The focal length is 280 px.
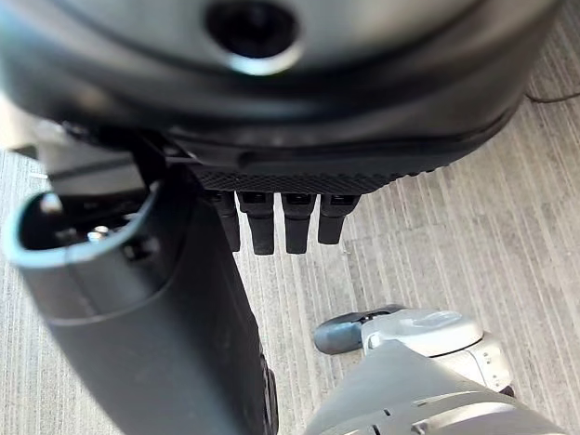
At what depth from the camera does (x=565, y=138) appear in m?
0.615

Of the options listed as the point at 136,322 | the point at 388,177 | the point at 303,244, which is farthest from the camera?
the point at 303,244

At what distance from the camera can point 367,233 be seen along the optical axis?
2.022ft

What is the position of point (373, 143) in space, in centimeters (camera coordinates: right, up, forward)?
(1.8, 1.6, 6.2)

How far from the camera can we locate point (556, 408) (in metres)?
0.524

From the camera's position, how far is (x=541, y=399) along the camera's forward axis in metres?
0.533

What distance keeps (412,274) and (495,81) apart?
0.597 meters

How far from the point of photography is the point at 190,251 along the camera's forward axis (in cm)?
6.4

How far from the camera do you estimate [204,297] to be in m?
0.067

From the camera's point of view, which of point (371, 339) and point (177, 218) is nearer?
point (177, 218)

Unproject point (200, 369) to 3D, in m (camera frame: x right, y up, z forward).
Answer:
(-0.021, -0.036, 0.066)

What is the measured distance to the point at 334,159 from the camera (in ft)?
0.215

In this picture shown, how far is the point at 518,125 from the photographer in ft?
2.088

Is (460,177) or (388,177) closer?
(388,177)

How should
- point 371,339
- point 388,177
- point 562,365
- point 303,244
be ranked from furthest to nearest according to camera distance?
1. point 562,365
2. point 371,339
3. point 303,244
4. point 388,177

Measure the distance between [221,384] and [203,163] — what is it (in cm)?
5.6

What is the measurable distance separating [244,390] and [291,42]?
0.089 meters

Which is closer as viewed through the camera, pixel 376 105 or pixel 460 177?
pixel 376 105

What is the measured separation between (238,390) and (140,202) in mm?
57

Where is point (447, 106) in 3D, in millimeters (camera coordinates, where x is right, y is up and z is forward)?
(32, 23, 59)

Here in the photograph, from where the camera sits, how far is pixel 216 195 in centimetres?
10.7

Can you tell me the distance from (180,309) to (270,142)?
0.041m

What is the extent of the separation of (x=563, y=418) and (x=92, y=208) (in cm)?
83.4
